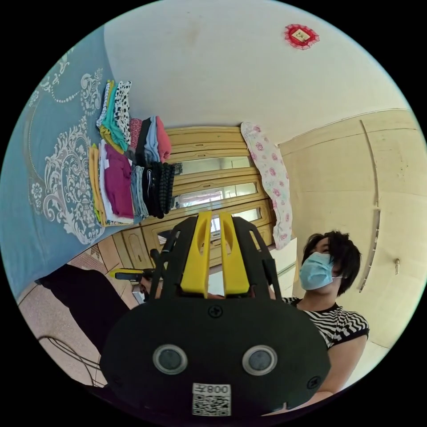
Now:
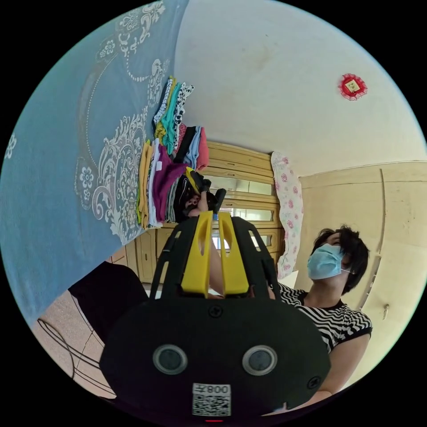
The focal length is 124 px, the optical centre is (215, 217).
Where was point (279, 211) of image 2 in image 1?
[261, 180]
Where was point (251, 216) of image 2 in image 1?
[234, 192]
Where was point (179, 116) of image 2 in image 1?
[117, 112]
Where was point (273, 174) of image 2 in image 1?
[246, 145]
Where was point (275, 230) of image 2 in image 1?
[263, 201]
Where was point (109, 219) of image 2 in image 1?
[61, 220]
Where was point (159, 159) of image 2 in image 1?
[106, 158]
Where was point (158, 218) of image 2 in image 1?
[115, 213]
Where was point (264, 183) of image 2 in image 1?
[239, 156]
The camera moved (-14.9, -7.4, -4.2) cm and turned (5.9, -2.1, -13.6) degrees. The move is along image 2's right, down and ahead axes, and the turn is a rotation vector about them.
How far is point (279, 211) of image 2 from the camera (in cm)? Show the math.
In image 1: (261, 180)
Lens distortion: too large to triangulate
Depth by eye ≈ 178.3 cm
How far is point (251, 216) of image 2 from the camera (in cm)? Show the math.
In image 1: (234, 192)
Lens distortion: small
Without the rotation = (234, 192) rotated by (-5.9, 2.1, 13.6) degrees = (242, 210)
Shift in x = 242 - 251 = -9 px, too small to triangulate
Depth by eye ≈ 168.7 cm
